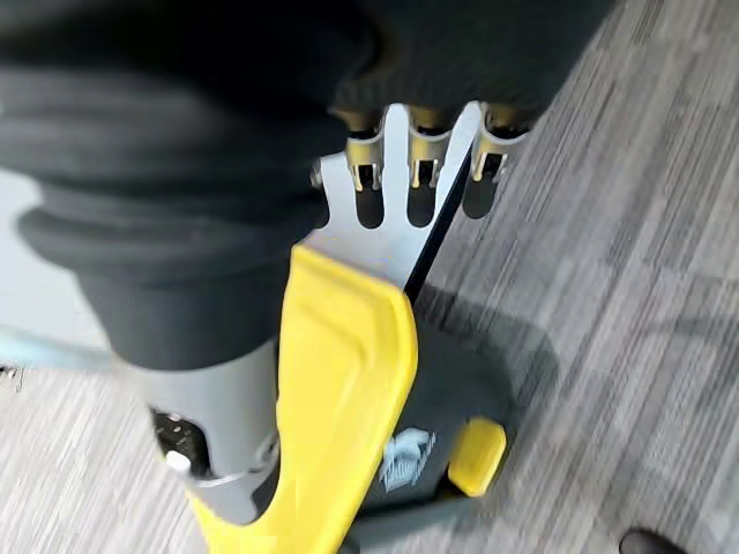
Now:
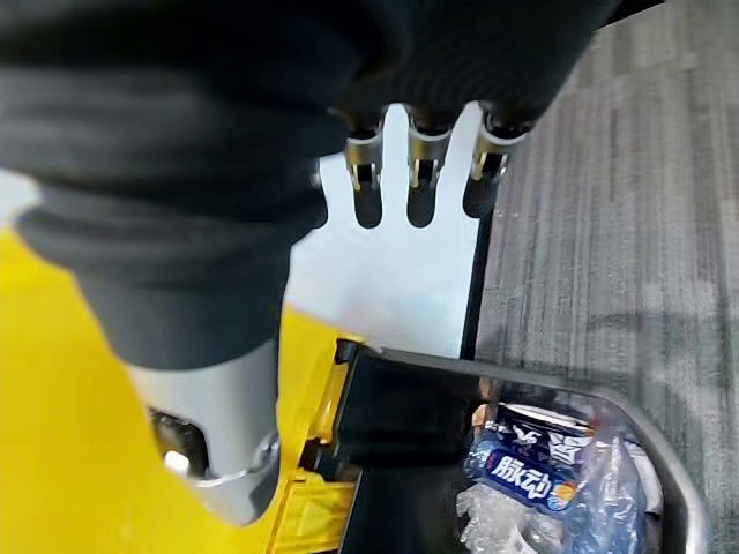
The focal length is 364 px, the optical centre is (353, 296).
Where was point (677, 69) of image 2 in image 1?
[686, 51]
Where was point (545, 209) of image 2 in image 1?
[516, 169]
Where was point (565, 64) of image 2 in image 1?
on the gripper
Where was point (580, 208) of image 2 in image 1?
[543, 174]
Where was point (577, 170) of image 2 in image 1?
[557, 136]
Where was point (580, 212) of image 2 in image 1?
[542, 179]
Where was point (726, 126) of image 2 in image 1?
[699, 122]
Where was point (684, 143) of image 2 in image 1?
[655, 131]
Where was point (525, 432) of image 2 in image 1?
hidden
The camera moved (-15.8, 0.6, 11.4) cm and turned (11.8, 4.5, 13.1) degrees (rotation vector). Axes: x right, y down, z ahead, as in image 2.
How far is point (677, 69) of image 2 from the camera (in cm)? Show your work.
Same point in image 1: (686, 51)
Lens distortion: small
Corrected for the turn = (686, 51) rotated by (-11.8, -4.5, -13.1) degrees = (559, 105)
Parallax in x = 559 - 677 = -118 px
Pixels from centre = 559 - 353 = 206 px
Depth = (focal length * move right - pixels from centre * move ahead) / parallax = (364 * (-15.8) - 206 * 11.4) / (-118) = (-5751.2 - 2348.4) / (-118) = -8099.6 / (-118) = 68.6 cm
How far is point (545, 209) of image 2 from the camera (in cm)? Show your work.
Same point in image 1: (516, 169)
Lens distortion: small
Corrected for the turn = (516, 169) rotated by (-11.8, -4.5, -13.1) degrees = (453, 223)
Parallax in x = 453 - 545 = -92 px
Pixels from centre = 453 - 353 = 100 px
Depth = (focal length * move right - pixels from centre * move ahead) / parallax = (364 * (-15.8) - 100 * 11.4) / (-92) = (-5751.2 - 1140) / (-92) = -6891.2 / (-92) = 74.9 cm
